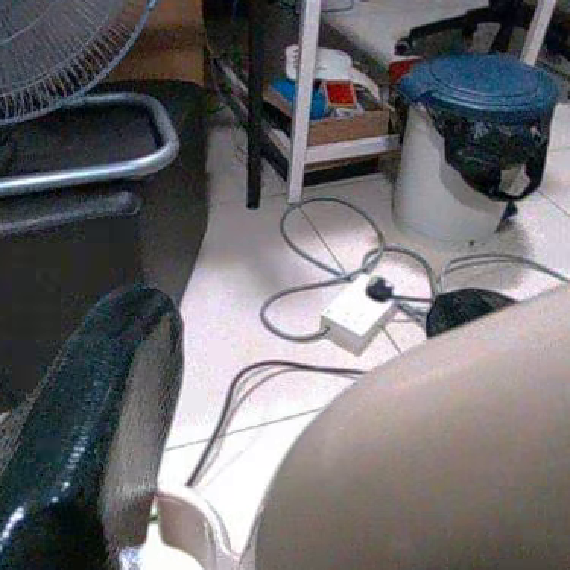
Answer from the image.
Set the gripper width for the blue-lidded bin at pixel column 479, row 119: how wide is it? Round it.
9 inches
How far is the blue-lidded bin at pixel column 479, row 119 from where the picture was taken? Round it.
39 inches
